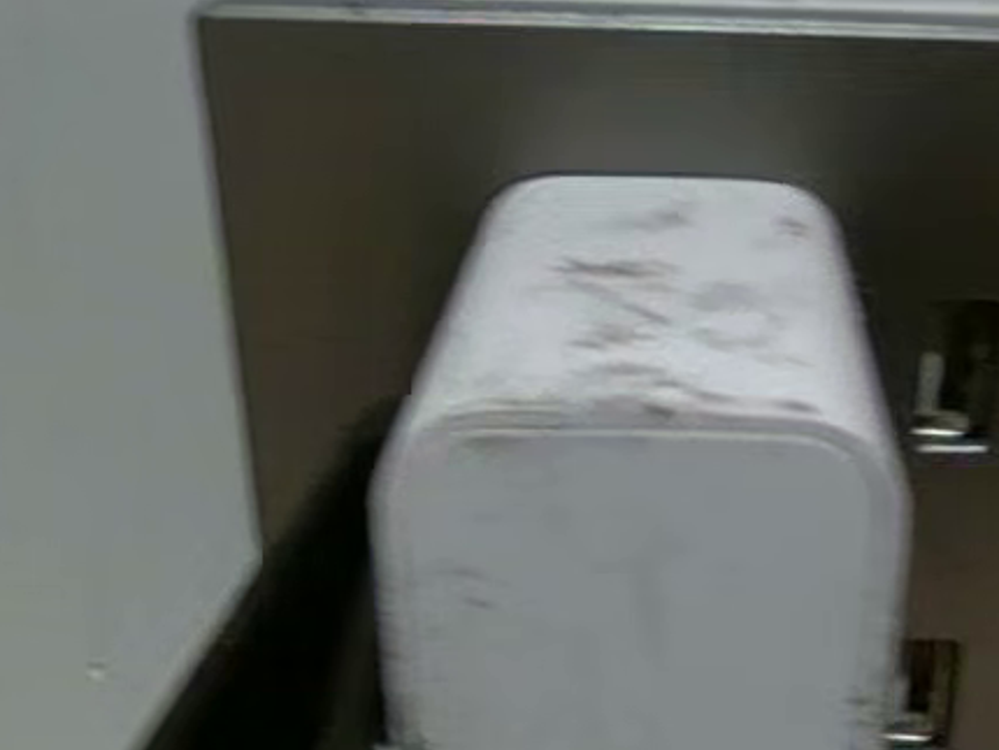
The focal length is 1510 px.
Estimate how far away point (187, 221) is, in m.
0.131
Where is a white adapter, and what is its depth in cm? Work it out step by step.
Location: (642, 479)
Edges: (386, 658), (893, 658)
Size in the image = 893 - 386 = 507 px
Physical size: about 2.9 cm
Depth = focal length * physical size / size in the image = 1510 * 2.9 / 507 = 8.6 cm
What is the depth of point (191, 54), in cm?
12.4
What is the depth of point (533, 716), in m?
0.087
